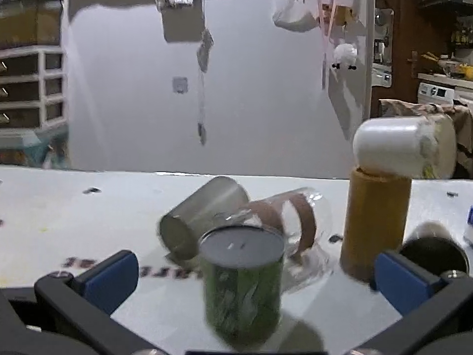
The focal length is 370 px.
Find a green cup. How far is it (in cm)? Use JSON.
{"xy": [243, 284], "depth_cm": 26.7}
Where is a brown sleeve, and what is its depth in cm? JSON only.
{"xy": [297, 219], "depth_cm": 39.1}
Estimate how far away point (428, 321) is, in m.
0.066
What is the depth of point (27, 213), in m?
0.490
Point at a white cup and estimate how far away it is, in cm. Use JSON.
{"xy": [403, 147], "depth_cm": 32.0}
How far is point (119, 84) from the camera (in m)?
1.219
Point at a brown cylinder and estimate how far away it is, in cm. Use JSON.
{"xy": [376, 224], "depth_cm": 35.5}
